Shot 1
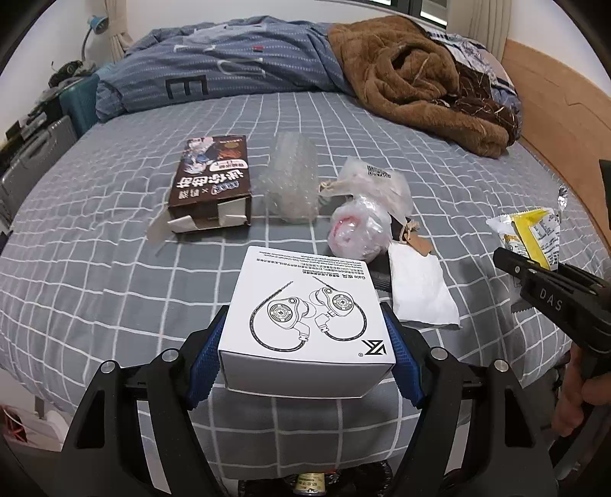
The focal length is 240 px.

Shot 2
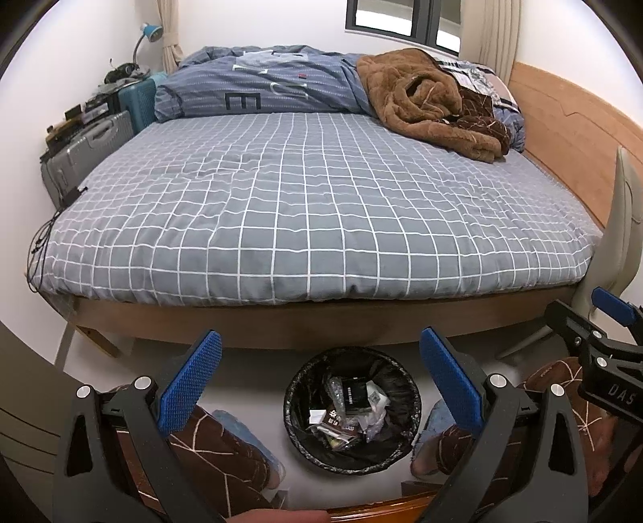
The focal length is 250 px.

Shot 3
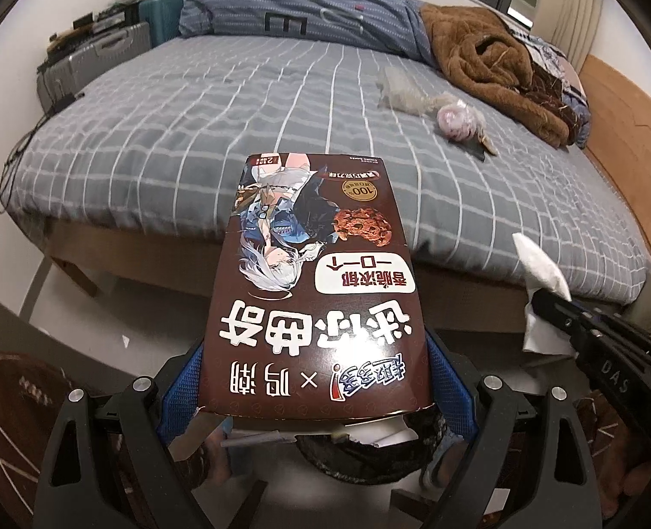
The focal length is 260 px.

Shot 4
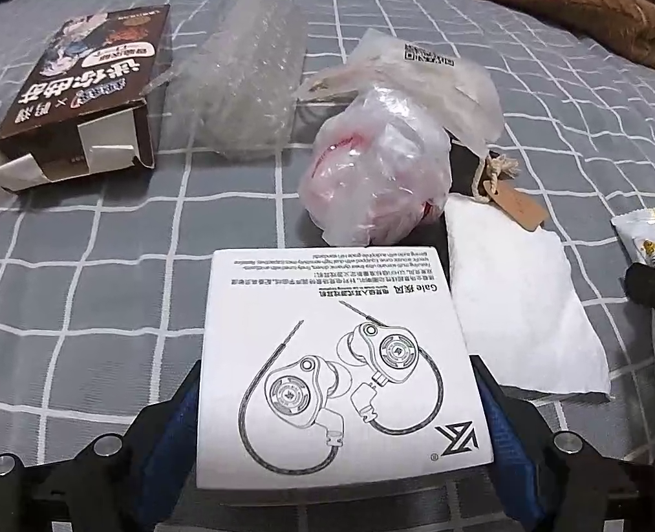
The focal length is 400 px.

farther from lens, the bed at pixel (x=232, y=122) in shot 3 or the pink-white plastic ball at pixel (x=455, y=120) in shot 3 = pink-white plastic ball
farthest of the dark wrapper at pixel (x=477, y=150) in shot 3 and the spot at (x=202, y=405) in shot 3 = dark wrapper at pixel (x=477, y=150) in shot 3
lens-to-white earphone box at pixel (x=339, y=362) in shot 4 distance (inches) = 3.8
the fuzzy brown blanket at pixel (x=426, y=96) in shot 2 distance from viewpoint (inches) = 29.0
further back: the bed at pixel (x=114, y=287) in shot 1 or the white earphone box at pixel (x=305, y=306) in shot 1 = bed
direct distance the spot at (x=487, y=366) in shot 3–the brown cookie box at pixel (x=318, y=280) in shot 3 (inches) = 33.0
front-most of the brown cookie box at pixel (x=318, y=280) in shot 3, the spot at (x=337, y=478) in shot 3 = brown cookie box at pixel (x=318, y=280) in shot 3
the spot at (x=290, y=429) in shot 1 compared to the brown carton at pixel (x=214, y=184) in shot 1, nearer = spot at (x=290, y=429) in shot 1
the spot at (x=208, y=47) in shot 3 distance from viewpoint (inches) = 21.6
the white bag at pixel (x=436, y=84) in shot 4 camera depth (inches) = 7.0
